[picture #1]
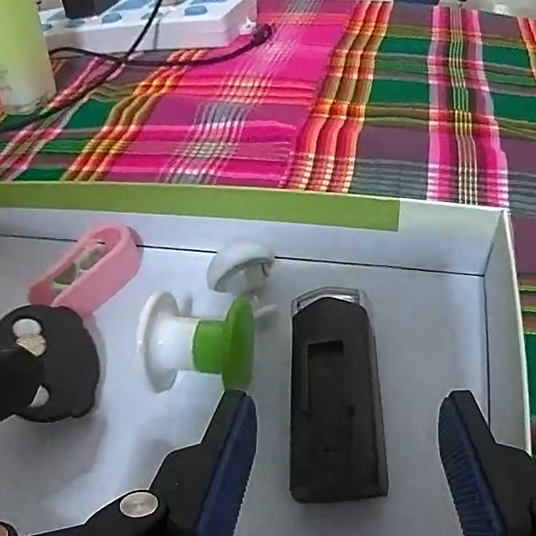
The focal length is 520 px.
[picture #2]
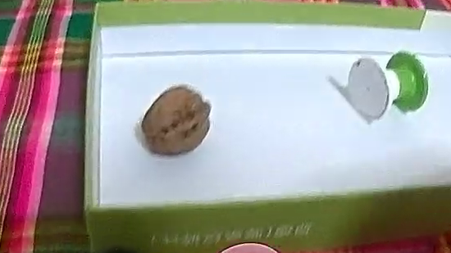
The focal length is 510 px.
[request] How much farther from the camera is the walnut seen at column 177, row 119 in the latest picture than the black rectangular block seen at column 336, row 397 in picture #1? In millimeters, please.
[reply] 71
